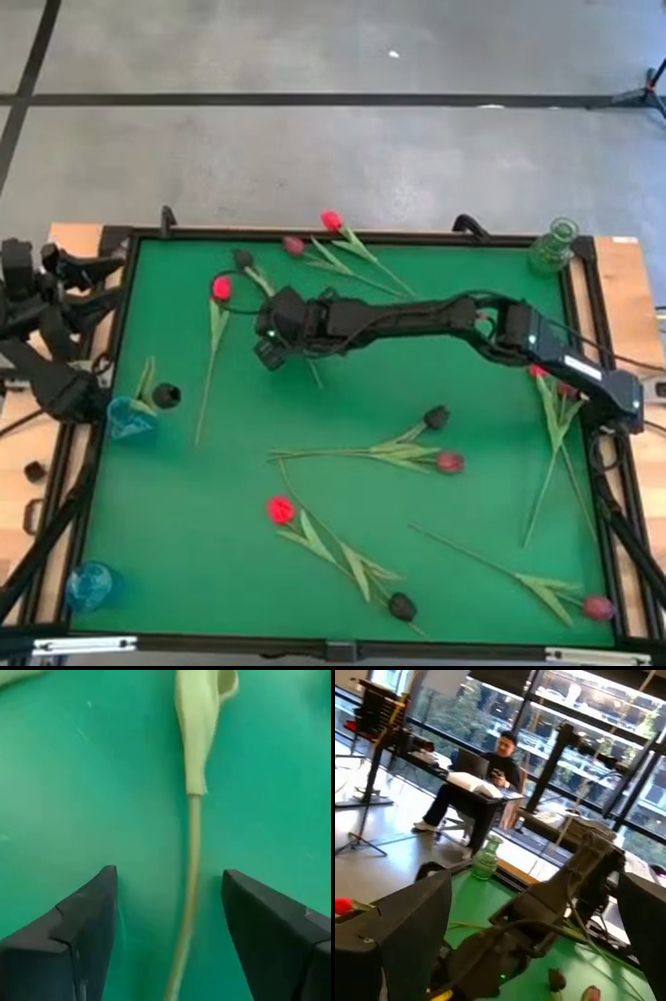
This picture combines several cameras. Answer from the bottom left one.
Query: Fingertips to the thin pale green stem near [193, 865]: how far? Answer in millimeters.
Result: 11
